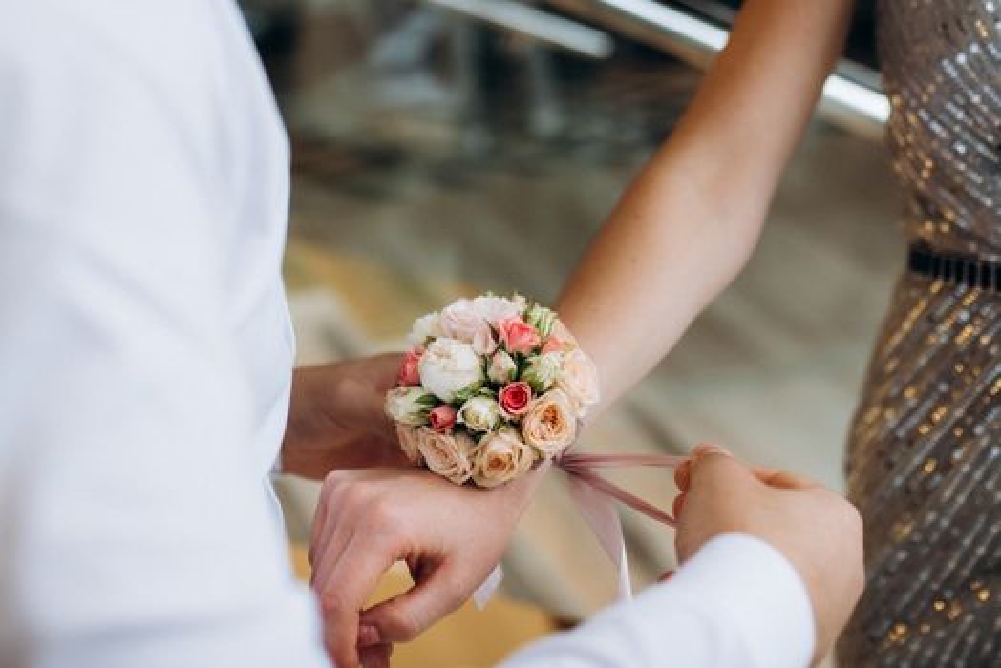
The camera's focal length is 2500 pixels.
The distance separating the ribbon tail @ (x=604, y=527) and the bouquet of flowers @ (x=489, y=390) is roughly 102 mm.
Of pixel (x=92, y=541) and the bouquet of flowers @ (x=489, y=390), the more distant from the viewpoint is the bouquet of flowers @ (x=489, y=390).
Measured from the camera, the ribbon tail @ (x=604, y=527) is 1236 mm away.
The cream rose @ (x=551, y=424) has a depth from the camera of 1186 mm.
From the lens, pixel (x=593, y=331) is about 1345 mm away.
